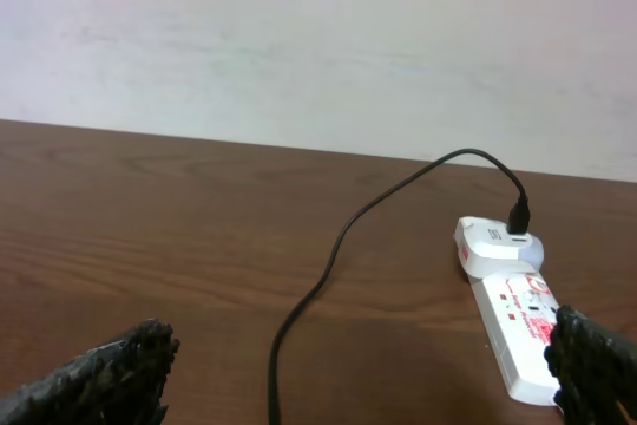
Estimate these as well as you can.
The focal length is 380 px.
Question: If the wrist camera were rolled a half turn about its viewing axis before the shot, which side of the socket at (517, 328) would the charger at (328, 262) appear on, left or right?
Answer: right

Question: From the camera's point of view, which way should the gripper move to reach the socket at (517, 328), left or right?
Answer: right

